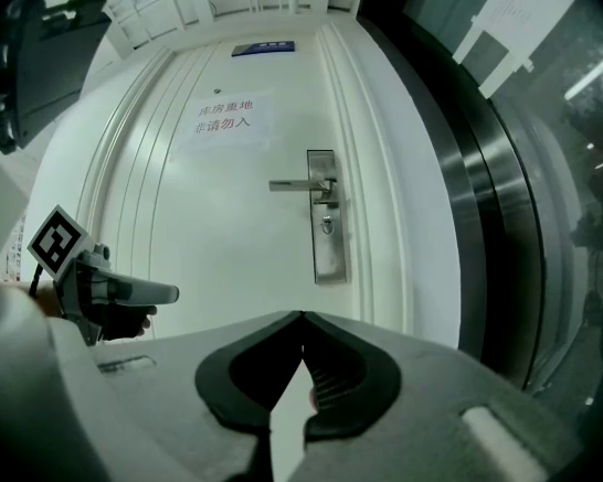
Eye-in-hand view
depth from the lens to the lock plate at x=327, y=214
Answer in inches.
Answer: 14.5 inches
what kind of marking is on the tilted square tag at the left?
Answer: it has a blocky black and white pattern, like a fiducial marker.
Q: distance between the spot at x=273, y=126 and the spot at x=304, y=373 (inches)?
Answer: 24.9 inches
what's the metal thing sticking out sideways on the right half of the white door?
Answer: a door handle
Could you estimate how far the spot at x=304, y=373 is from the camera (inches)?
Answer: 13.0 inches
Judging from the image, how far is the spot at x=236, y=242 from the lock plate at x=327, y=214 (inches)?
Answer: 8.5 inches
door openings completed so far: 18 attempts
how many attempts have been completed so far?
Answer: 18 attempts
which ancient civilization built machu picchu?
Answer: the inca
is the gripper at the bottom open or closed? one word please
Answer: closed
